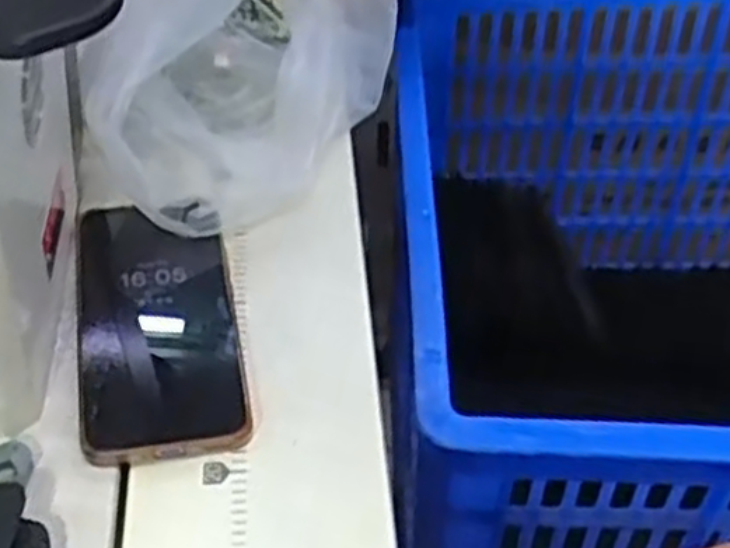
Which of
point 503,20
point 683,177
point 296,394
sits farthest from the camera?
point 683,177

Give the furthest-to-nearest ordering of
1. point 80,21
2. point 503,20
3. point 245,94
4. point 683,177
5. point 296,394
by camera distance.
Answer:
point 683,177
point 503,20
point 245,94
point 296,394
point 80,21

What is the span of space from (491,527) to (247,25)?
33.3 centimetres

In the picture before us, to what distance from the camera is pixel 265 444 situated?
17.30 inches

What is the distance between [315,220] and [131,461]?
0.571ft

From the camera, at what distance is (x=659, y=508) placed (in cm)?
57.2

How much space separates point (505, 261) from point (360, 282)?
1.235 ft

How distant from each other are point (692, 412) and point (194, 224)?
0.50 m

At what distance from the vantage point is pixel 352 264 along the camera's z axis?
1.702ft

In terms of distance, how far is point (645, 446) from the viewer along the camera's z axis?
510mm

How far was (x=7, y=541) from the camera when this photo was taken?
1.233ft

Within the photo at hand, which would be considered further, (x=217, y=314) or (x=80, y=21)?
(x=217, y=314)

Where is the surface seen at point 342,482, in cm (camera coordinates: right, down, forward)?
(-1.0, 9.0, 43.2)

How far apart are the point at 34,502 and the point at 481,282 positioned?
50.6 centimetres

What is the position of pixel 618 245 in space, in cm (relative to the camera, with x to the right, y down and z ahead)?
(31.0, -3.5, 126.1)

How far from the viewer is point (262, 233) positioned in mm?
530

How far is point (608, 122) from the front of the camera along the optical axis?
911 millimetres

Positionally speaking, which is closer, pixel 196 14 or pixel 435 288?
pixel 196 14

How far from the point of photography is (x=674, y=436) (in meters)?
0.51

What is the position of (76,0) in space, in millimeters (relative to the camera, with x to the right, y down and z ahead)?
(-93, -88, 315)

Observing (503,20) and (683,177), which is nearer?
(503,20)

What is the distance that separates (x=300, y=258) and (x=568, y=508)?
0.21 meters

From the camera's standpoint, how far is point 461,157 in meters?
0.94
